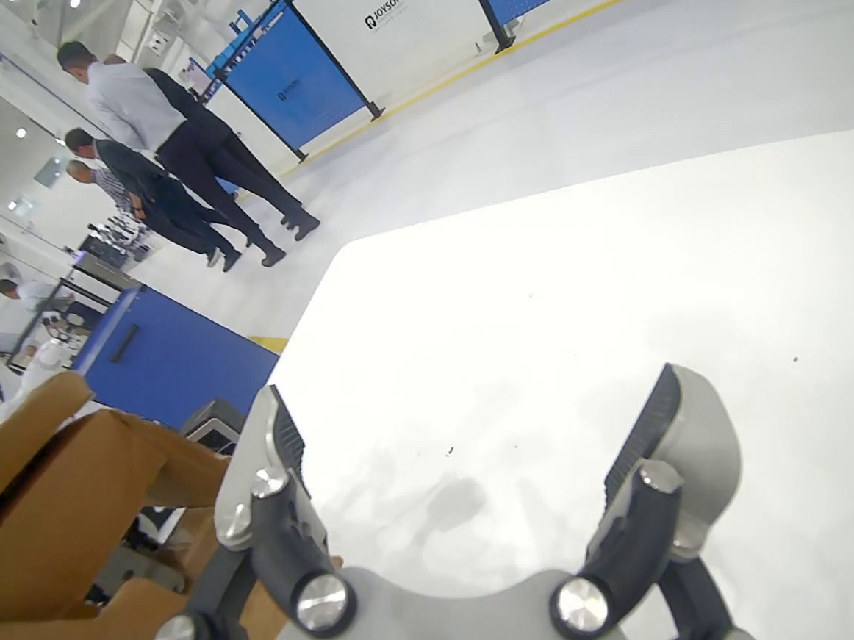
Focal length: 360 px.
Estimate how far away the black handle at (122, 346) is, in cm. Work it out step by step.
Real size ≈ 14.9 cm
Opposite edges: (112, 363), (136, 325)
Apparent size = √((136 − 112)² + (363 − 325)²) = 45 px
Depth = focal length × real size ÷ apparent size = 360 × 14.9 ÷ 45 = 119.2 cm
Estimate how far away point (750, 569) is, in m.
0.221
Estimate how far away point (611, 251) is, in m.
0.398
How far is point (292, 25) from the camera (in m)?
2.871
